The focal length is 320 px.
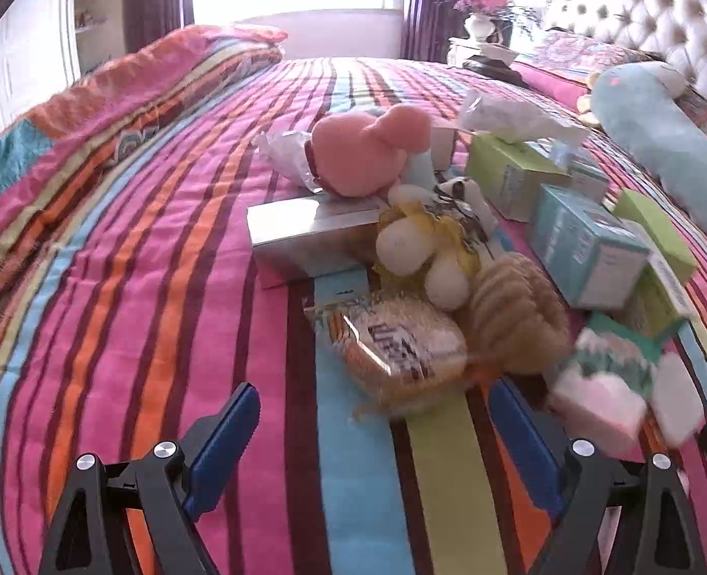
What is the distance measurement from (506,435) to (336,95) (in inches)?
22.48

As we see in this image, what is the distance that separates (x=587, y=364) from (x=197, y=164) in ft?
1.269

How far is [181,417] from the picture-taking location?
125 mm

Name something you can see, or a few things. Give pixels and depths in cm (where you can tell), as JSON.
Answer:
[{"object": "pink plush", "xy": [369, 146], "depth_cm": 16.2}, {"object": "silver box", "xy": [307, 233], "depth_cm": 16.6}, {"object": "tan knitted ring", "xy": [517, 310]}, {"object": "tissue box", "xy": [512, 171], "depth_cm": 20.3}, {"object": "crumpled plastic bag", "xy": [287, 156], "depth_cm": 22.4}, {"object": "clear snack wrapper", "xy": [399, 345]}]

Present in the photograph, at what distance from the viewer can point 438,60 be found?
6.385 feet

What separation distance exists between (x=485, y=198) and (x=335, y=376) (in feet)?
0.665

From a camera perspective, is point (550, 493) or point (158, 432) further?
point (158, 432)

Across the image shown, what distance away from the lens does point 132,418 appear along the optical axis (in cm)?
12.1

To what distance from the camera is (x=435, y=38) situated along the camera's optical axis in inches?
71.45

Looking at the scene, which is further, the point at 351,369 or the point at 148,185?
the point at 148,185

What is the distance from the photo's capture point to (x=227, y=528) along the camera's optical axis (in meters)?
0.092

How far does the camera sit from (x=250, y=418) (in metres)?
0.099

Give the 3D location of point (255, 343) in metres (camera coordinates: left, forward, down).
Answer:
(0.051, 0.154, 0.028)

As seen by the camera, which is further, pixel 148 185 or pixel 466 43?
pixel 466 43

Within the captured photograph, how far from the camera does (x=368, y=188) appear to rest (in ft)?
0.584

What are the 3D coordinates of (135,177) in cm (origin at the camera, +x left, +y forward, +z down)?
(26.9, 30.3, -13.8)

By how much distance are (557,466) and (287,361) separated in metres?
0.123

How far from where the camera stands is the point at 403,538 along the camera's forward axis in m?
0.091
